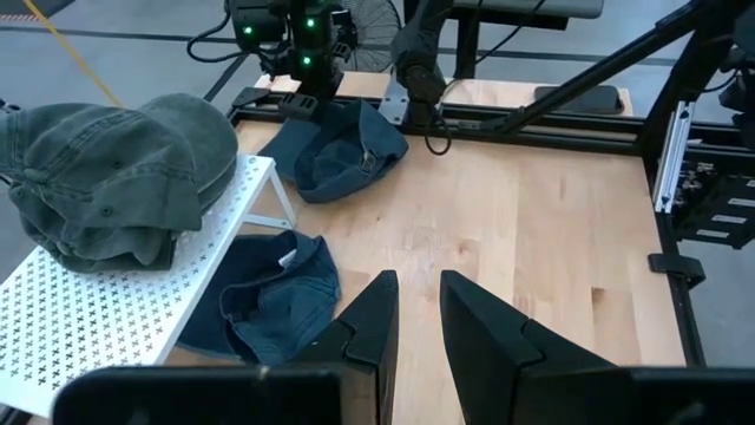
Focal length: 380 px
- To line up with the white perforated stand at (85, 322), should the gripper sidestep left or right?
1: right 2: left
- 2: left
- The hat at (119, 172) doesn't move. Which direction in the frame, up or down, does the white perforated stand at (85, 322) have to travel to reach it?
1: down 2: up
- 2: up
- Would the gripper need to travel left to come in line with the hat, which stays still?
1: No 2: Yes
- 2: Yes
